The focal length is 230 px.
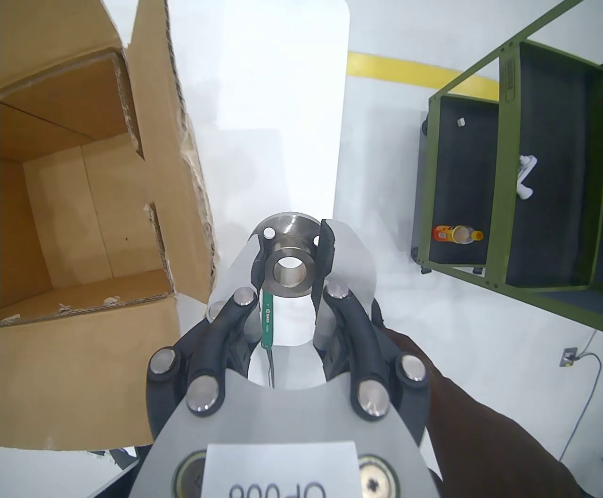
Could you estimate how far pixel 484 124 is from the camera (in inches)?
33.45

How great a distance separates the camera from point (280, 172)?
367mm

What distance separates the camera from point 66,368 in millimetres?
192

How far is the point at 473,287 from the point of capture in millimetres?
1065

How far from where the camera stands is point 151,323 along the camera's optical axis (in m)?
0.21

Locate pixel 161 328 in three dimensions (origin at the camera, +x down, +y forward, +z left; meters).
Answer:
(0.086, 0.211, 0.128)

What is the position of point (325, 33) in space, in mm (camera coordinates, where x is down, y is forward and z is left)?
(-326, 341, -49)

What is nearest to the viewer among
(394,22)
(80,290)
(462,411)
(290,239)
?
(290,239)

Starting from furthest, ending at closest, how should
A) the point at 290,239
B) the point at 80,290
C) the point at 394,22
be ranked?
the point at 394,22, the point at 80,290, the point at 290,239

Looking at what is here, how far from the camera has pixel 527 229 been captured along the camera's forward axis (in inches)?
22.27

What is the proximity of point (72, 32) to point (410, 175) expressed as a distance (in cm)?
109.3

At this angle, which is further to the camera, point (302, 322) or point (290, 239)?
point (302, 322)

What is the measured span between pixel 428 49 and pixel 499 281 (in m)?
1.04

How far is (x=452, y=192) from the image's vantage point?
86.1 cm

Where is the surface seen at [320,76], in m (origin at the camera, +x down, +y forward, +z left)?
(-0.259, 0.350, -0.039)

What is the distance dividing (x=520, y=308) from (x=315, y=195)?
1.43m

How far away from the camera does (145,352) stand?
0.20m

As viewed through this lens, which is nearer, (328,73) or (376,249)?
(328,73)

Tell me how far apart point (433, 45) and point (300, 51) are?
1.05m

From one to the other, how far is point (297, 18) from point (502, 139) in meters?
0.60

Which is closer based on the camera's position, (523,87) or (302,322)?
(302,322)

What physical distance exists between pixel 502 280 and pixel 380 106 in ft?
2.67

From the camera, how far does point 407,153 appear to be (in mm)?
985
